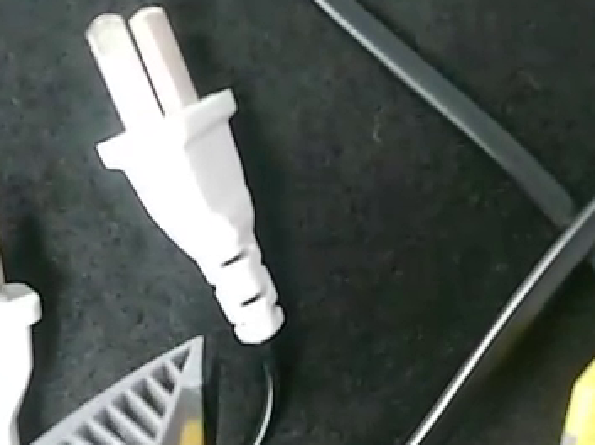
So how far away from us is the spot at pixel <572, 273> in this picture? Answer in a sentence. In this image, the depth of the spot at pixel <572, 273> is roughly 11.9 cm.
In the actual world, the spot at pixel <412, 418> is how far from the spot at pixel <134, 442>? Answer in a sentence. The distance of the spot at pixel <412, 418> from the spot at pixel <134, 442> is about 5.1 cm.
Tell me the distance from the viewpoint to the spot at pixel <412, 418>. Answer in a sentence. The spot at pixel <412, 418> lies at roughly 12.9 cm from the camera.
Which of these is closer to the viewer: the spot at pixel <27, 115> or the spot at pixel <137, 93>? Answer in a sentence. Of the spot at pixel <27, 115> and the spot at pixel <137, 93>, the camera is closer to the spot at pixel <137, 93>.
The spot at pixel <530, 127> closer than 26 cm to the lens? Yes
Give the depth of the spot at pixel <189, 140> relative to the camera. Answer in a sentence. From where the picture was taken, the spot at pixel <189, 140> is about 11.0 cm away.
At what distance from the camera does the spot at pixel <134, 442> appear? Answer in a sentence. The spot at pixel <134, 442> is at a depth of 9.8 cm.
